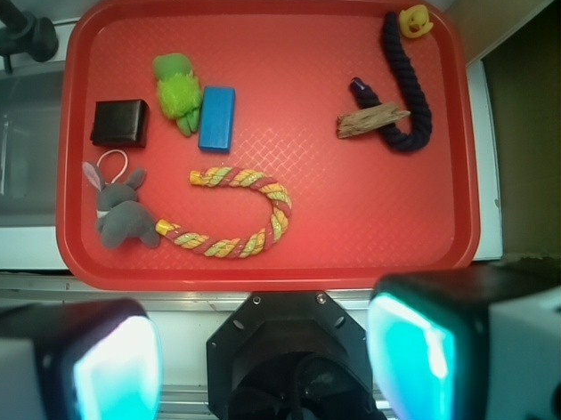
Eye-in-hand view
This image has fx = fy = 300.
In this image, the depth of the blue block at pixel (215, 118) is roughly 0.27 metres.
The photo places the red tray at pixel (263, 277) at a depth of 0.26 metres.
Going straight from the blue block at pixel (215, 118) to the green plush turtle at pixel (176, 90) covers 0.04 metres.
